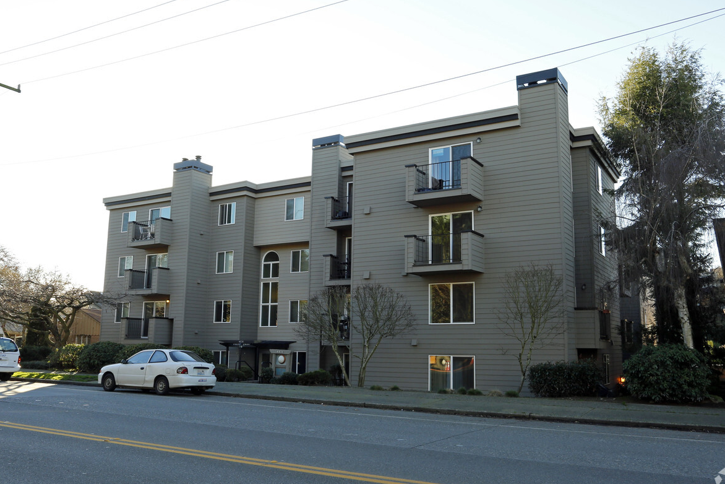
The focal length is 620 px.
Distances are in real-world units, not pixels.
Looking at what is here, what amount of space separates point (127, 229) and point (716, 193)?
30644 millimetres

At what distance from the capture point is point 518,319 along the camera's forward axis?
68.8 feet

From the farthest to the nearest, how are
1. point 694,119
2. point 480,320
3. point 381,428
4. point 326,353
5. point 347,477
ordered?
point 326,353, point 480,320, point 694,119, point 381,428, point 347,477

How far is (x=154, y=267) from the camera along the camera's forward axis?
34.0m

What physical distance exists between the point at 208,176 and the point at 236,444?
26525 millimetres

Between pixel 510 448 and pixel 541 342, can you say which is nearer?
pixel 510 448

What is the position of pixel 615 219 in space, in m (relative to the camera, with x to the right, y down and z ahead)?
(7.88, -0.70, 19.23)

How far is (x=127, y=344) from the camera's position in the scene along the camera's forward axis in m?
33.0

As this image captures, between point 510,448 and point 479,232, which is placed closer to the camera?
point 510,448

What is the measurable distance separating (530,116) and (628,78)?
345cm

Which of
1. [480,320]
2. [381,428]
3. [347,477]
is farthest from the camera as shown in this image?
[480,320]

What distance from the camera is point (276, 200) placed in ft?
107

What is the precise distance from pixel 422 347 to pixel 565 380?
5715 millimetres

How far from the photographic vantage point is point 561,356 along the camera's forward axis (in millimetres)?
20286

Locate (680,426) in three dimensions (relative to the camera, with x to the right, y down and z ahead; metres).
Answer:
(6.38, 3.70, 12.36)

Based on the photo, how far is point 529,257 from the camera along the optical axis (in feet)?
69.6

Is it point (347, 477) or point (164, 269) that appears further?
point (164, 269)

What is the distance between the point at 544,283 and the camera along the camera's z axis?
20.1 m

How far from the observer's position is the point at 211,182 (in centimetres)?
3452

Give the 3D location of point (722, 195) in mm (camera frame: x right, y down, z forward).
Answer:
(9782, -1253, 16777)

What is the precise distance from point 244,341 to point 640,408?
1985 cm

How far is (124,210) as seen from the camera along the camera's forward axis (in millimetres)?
36455

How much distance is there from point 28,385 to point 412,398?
13.4 m
